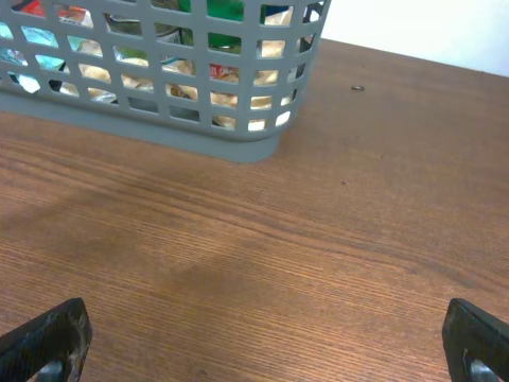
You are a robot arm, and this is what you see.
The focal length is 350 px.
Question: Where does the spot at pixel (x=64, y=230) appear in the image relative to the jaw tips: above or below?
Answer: Above

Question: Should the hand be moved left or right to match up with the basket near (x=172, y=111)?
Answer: Left

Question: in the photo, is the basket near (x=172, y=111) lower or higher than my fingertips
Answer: Higher

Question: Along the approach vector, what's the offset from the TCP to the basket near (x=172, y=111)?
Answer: 241 millimetres

